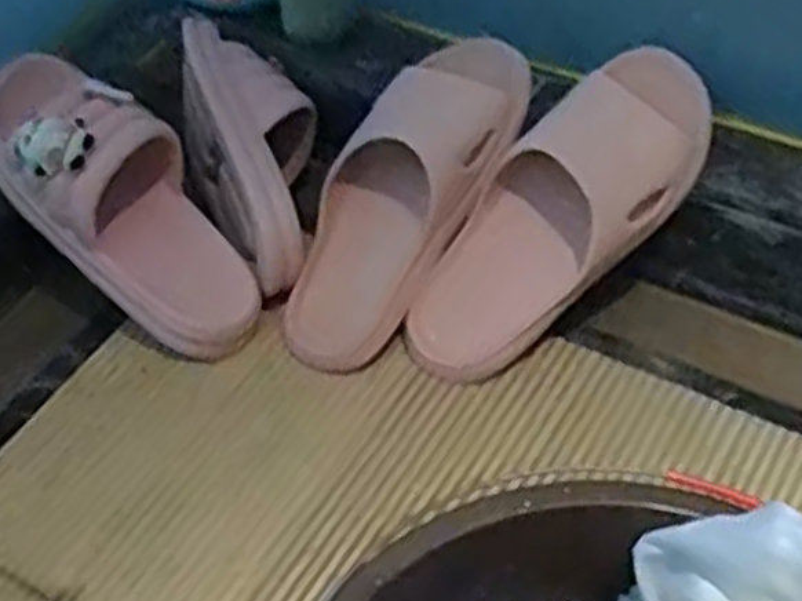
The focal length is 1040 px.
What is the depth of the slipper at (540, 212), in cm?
69.4
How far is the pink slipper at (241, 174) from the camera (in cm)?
79.3
